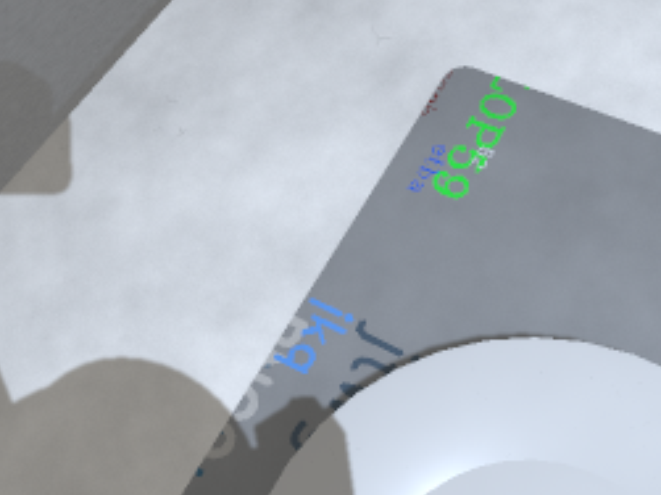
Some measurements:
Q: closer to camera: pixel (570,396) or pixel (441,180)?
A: pixel (570,396)
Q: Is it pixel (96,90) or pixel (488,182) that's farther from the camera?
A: pixel (96,90)
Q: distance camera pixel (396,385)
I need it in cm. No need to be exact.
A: 42
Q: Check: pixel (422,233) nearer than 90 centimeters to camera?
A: Yep
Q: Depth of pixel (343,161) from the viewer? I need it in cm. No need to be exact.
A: 50
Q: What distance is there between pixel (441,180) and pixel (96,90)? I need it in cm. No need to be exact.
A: 19
